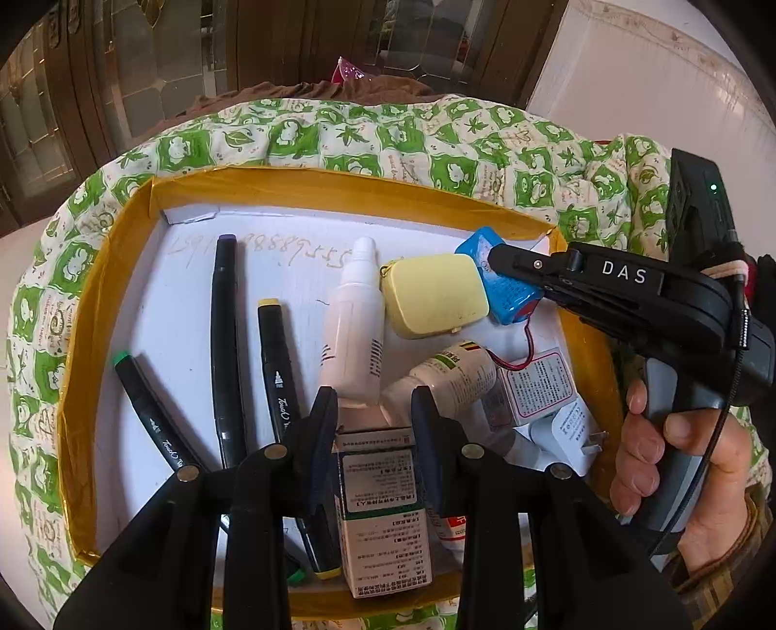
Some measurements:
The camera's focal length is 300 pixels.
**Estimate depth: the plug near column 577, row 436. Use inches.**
5.6 inches

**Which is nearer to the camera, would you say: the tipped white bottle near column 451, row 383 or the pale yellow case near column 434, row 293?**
the tipped white bottle

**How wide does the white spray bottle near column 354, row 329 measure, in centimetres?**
2.9 centimetres

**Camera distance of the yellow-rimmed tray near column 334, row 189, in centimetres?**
17.8 centimetres

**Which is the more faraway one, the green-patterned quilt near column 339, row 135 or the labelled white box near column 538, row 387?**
the green-patterned quilt

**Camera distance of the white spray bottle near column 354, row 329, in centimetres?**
13.7 centimetres

